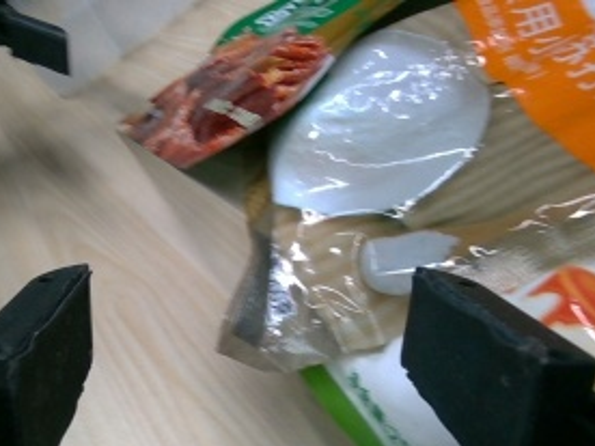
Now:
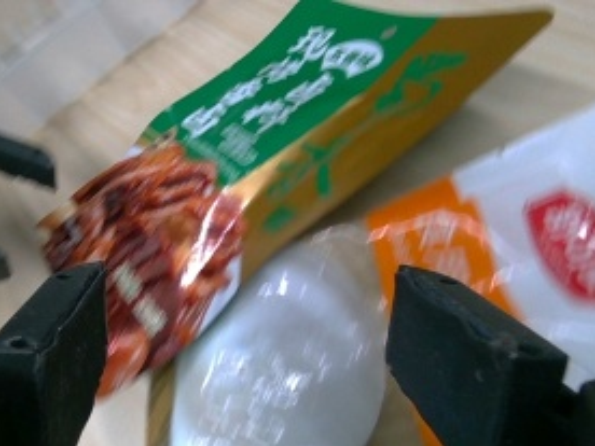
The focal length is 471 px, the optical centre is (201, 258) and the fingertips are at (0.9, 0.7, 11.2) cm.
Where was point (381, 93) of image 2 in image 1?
out of view
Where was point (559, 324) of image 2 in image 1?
out of view
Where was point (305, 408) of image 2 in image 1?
[418, 111]
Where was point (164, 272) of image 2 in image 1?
[255, 88]
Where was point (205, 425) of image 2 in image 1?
[313, 161]
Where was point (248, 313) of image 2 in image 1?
[343, 82]
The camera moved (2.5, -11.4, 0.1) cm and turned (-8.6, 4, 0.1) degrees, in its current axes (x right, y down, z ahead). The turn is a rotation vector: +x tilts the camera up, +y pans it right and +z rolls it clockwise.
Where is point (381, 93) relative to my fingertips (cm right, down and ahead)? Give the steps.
In image 1: out of view, so can't triangulate
Depth by eye ≈ 21.0 cm
Right of the camera = (x - centre x) × depth / focal length = (381 - 201) × 21.0 / 471 = 8.0 cm
Down from the camera = (y - centre y) × depth / focal length = (93 - 258) × 21.0 / 471 = -7.4 cm
From the fingertips = (right, down, depth) - fingertips = (8.0, -7.4, 21.0) - (0.9, 0.7, 11.2) = (7.1, -8.1, 9.8) cm
Would closing now pinch that exact spot? no
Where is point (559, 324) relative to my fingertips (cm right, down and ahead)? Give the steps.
In image 1: out of view, so can't triangulate
Depth by eye ≈ 13.3 cm
Right of the camera = (x - centre x) × depth / focal length = (559 - 201) × 13.3 / 471 = 10.1 cm
Down from the camera = (y - centre y) × depth / focal length = (324 - 258) × 13.3 / 471 = 1.9 cm
From the fingertips = (right, down, depth) - fingertips = (10.1, 1.9, 13.3) - (0.9, 0.7, 11.2) = (9.2, 1.2, 2.1) cm
Would closing now pinch that exact spot? no
